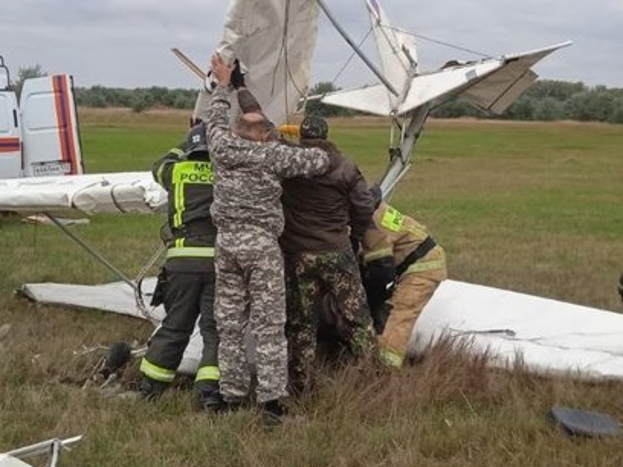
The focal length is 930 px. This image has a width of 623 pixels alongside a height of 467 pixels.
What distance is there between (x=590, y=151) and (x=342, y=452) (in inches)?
1739

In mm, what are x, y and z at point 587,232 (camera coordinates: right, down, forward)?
(4544, -12, 15128)

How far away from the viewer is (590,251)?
12.7 m

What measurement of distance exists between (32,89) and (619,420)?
12853 mm

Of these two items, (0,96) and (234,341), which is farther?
(0,96)

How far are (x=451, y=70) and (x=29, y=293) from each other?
4292 millimetres

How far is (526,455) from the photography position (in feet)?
15.1

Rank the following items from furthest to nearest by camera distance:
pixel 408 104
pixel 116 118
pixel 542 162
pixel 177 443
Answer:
pixel 116 118 → pixel 542 162 → pixel 408 104 → pixel 177 443

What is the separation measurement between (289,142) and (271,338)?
1300 millimetres

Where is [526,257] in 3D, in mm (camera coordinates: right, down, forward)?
(2814, 311, 12080)

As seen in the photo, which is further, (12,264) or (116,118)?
(116,118)

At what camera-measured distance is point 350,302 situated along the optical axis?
581cm

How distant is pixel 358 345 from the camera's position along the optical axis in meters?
5.90

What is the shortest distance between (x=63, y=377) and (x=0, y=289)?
3.54m

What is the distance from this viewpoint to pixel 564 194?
23.2 m

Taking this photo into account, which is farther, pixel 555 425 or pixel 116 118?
pixel 116 118

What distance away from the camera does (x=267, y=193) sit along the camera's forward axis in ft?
17.9

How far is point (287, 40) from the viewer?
21.7ft

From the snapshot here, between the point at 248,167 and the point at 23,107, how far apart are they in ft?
37.6

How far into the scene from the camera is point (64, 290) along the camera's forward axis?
8.63 m

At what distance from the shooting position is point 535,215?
58.1 feet

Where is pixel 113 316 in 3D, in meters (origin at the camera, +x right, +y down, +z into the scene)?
(-1.67, 0.70, 7.99)

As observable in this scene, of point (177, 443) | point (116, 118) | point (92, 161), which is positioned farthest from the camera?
point (116, 118)
